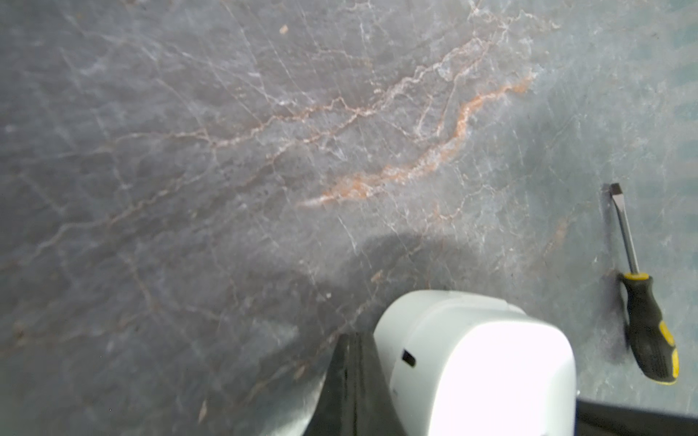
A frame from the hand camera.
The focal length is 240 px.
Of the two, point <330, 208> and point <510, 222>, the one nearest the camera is point <330, 208>.
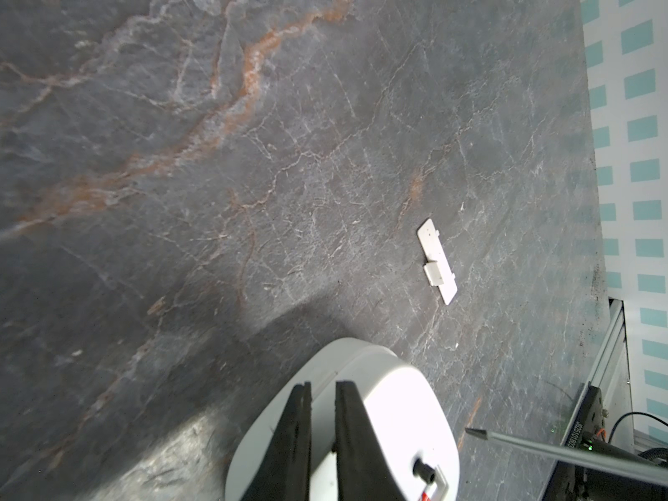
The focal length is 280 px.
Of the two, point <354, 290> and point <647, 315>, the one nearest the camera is point <354, 290>.
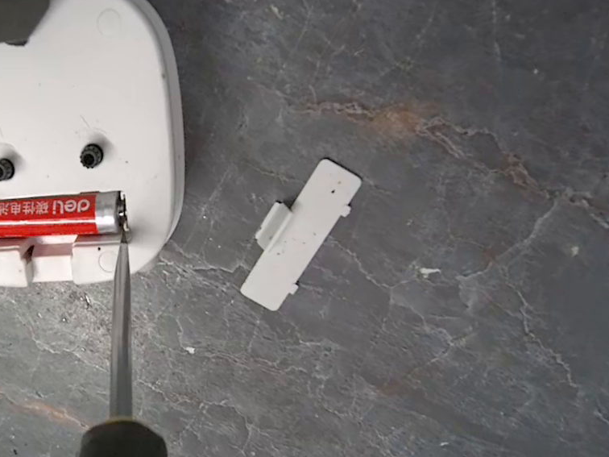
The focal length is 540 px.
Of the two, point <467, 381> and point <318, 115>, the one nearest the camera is point <318, 115>.
